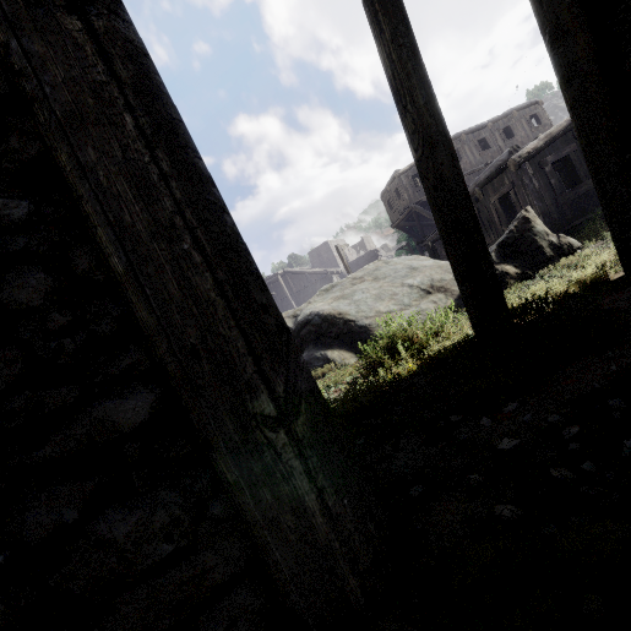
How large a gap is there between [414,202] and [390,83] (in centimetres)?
2716

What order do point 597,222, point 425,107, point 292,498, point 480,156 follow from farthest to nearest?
1. point 480,156
2. point 597,222
3. point 425,107
4. point 292,498

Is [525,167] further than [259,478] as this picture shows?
Yes

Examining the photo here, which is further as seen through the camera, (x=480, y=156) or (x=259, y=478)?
(x=480, y=156)

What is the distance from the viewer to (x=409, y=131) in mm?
4601

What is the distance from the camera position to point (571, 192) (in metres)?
12.1

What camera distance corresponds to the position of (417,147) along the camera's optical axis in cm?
458

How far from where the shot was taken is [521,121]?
29.6 metres

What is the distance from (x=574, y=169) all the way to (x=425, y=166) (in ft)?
34.9

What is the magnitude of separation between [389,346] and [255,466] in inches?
190

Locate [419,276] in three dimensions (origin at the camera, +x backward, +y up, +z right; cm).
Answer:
(-1046, 99, 278)

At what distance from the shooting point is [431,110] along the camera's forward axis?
14.7 feet

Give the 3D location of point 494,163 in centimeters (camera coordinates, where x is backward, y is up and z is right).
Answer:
(-1320, 497, 594)

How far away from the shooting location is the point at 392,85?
460 cm

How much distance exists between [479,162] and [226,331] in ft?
105

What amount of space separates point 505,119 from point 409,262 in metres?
24.5

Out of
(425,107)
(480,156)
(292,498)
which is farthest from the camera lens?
(480,156)

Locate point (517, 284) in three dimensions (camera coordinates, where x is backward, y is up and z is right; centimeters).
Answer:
(-804, 59, 414)

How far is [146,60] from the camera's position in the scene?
1.61 meters

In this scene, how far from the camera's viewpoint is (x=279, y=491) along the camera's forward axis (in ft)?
4.45

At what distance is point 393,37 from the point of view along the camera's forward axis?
14.6 feet

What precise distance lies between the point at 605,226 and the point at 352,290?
7191 millimetres

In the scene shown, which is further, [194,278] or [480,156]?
[480,156]
